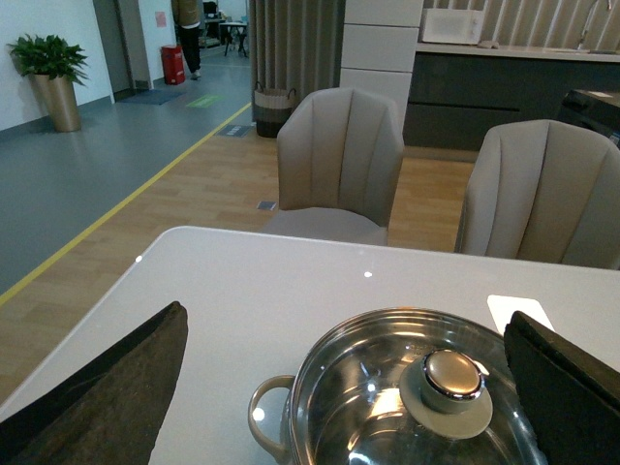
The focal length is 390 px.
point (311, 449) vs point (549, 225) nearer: point (311, 449)
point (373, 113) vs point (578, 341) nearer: point (578, 341)
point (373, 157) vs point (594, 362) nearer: point (594, 362)
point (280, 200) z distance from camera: 156.8 cm
